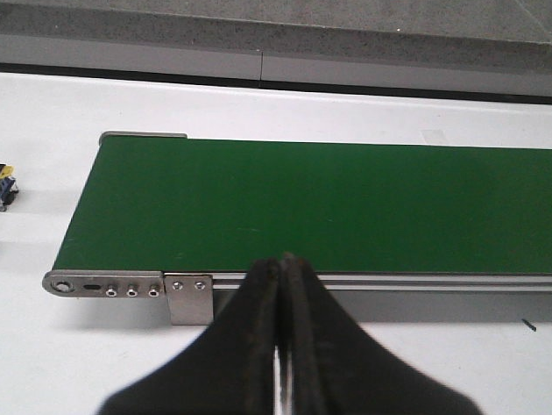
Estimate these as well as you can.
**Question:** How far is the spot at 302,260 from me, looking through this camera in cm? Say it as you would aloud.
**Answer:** Twelve centimetres

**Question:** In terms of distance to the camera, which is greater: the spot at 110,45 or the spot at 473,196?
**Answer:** The spot at 110,45

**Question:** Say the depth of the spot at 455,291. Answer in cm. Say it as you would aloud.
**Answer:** Thirty-four centimetres

